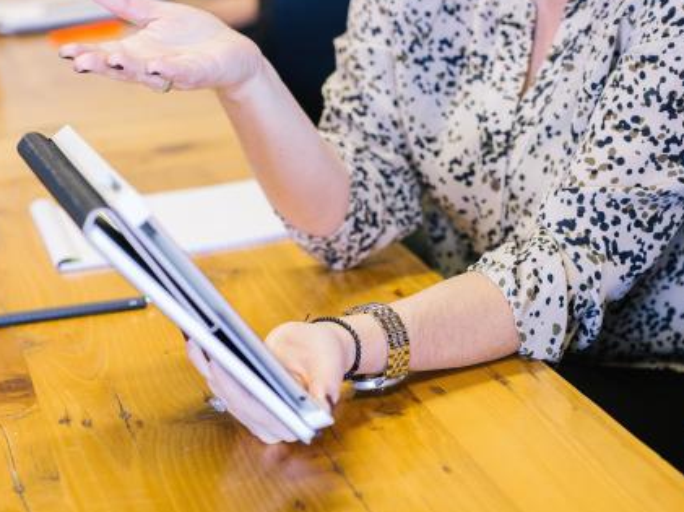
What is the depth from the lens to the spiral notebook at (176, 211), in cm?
153.7
